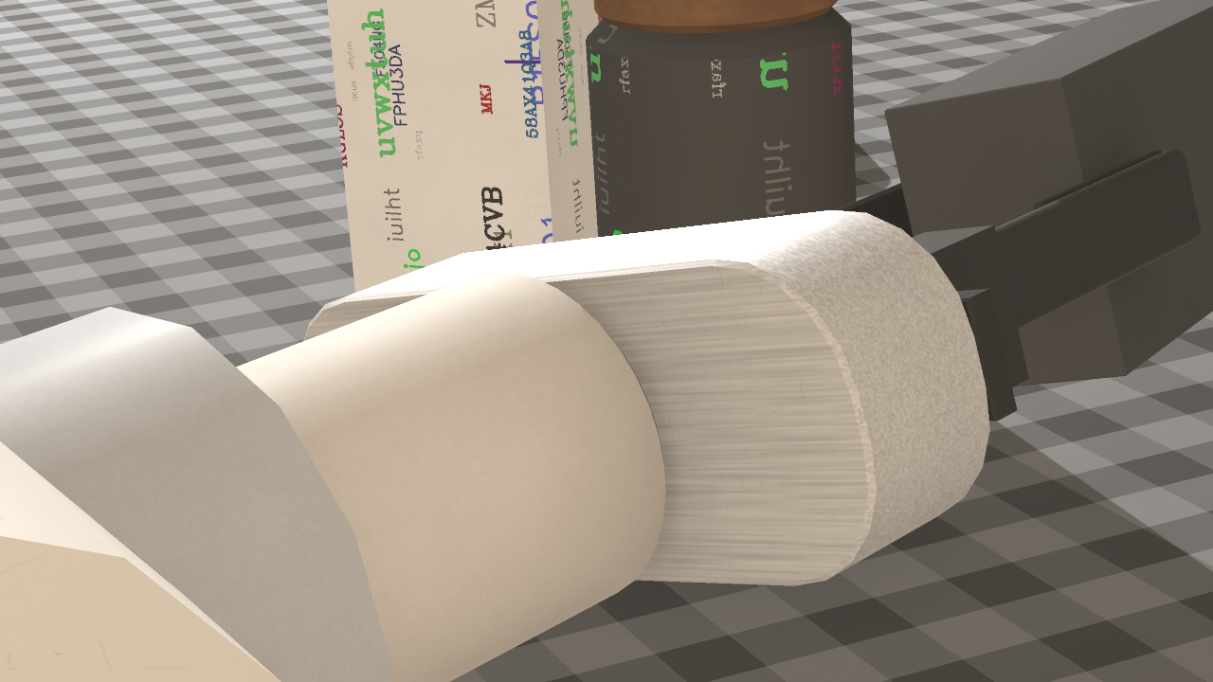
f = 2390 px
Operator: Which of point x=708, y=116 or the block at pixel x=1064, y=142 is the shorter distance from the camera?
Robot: the block at pixel x=1064, y=142
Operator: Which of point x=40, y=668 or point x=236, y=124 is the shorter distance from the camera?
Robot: point x=40, y=668
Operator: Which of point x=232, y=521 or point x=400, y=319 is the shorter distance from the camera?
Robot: point x=232, y=521
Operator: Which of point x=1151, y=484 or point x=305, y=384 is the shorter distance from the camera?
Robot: point x=305, y=384
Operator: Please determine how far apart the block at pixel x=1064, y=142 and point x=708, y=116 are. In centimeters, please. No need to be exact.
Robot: 10 centimeters
